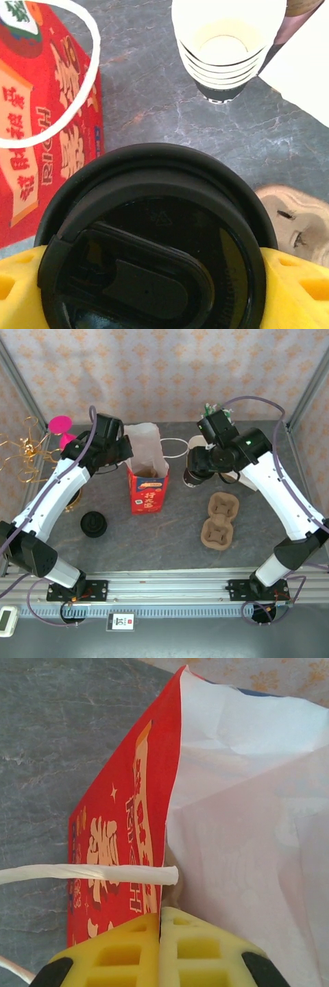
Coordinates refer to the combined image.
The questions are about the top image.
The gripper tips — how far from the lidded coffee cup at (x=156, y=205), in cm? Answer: about 2.6 centimetres
